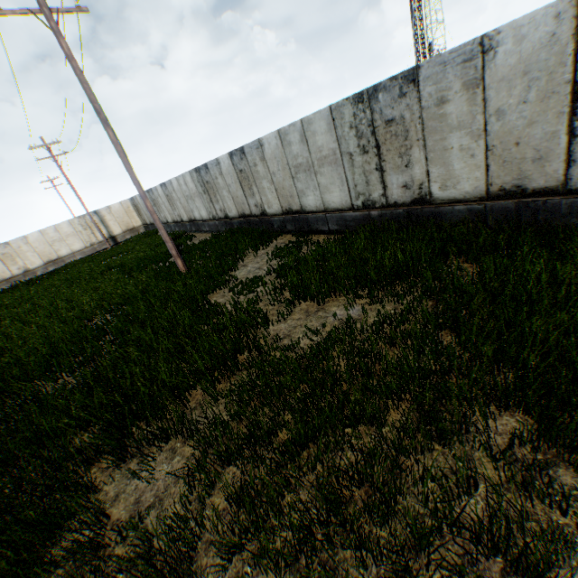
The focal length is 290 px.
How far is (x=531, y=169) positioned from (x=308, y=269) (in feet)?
15.9

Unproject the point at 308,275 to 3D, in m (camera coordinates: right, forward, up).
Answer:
(0.47, 7.05, 0.32)

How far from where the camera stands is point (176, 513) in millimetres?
3119

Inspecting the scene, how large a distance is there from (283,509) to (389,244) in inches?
233

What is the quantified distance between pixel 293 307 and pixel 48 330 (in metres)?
9.32

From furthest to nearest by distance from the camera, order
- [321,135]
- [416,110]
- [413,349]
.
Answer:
[321,135] → [416,110] → [413,349]

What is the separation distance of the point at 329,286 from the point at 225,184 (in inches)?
398

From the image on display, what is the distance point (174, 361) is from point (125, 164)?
24.5 ft

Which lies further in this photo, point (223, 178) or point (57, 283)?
point (57, 283)

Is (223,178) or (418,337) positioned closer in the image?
(418,337)

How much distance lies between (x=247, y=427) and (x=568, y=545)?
3.28 metres

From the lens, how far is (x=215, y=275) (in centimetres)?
966

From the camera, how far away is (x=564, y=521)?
7.45ft

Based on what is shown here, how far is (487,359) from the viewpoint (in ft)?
11.6

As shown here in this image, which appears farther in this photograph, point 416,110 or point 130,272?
point 130,272

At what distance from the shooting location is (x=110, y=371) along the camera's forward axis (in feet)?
20.4

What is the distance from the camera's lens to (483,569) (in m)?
2.19

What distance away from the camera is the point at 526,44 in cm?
474

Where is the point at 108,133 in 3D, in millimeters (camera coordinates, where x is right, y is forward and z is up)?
(-5733, 9195, 4957)

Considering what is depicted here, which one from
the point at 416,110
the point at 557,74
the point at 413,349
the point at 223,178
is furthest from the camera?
the point at 223,178

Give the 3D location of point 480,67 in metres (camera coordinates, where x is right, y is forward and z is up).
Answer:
(3.50, 5.28, 4.05)

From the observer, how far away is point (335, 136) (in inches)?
325

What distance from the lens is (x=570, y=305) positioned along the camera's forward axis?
3830 mm
